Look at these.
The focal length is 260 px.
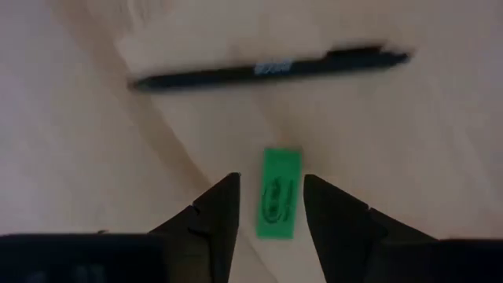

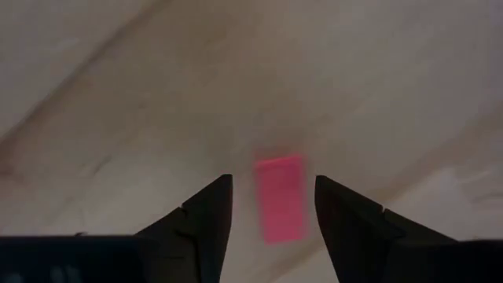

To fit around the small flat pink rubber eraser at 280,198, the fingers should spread 2.4cm.
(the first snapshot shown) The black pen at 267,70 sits 13.2cm from the camera.
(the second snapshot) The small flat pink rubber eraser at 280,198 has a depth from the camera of 12.8cm.
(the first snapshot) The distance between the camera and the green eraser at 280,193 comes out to 14.0cm.
